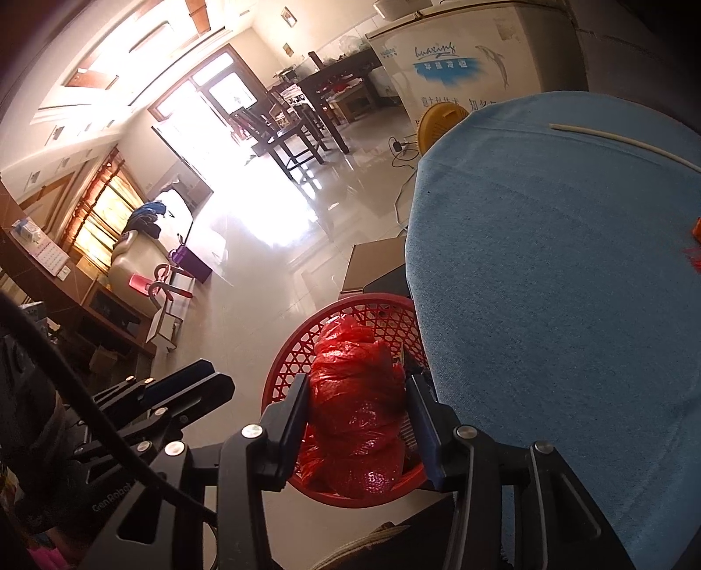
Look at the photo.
Query: Find a crumpled red plastic bag. Give the pixel, then the depth in centimetres. Write "null" for anything that's not in the picture.
Result: 357,395, 10.4cm
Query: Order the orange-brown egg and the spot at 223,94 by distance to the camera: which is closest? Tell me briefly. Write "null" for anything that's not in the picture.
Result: null
